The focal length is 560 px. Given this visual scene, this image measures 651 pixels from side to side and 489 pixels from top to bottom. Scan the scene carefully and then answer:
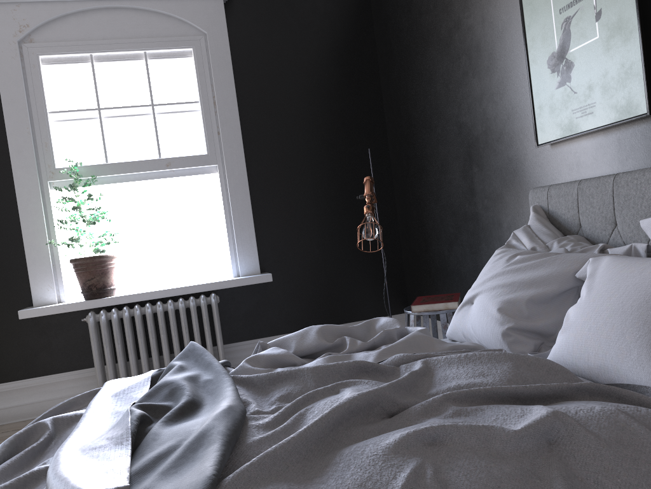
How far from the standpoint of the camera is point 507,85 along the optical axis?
340 cm

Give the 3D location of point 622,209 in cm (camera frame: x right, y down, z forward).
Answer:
(128, -20, 243)

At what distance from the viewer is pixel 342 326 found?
94.0 inches

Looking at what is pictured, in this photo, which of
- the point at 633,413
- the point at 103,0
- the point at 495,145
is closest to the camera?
the point at 633,413

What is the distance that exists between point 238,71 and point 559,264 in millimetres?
3623

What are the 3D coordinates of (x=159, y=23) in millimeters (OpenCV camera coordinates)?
(-1406, -1964, 4767)

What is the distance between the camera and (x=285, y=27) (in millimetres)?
5121

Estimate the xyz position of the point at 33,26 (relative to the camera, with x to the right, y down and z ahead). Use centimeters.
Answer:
(-233, -182, 449)

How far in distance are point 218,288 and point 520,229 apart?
2.68m

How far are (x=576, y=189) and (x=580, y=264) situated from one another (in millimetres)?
590

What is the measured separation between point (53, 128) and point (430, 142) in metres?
3.06

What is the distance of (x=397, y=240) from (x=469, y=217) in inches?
55.0

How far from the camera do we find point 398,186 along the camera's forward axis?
17.3ft

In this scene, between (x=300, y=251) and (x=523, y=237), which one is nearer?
(x=523, y=237)

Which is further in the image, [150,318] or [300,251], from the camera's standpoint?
[300,251]

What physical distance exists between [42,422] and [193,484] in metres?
0.97

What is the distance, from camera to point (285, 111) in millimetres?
5132

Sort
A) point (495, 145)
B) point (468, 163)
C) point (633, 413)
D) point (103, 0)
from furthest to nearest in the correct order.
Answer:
point (103, 0)
point (468, 163)
point (495, 145)
point (633, 413)

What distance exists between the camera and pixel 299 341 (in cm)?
238

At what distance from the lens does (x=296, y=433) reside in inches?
55.7

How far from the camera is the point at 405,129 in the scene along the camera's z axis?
195 inches

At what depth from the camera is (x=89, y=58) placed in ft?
15.2
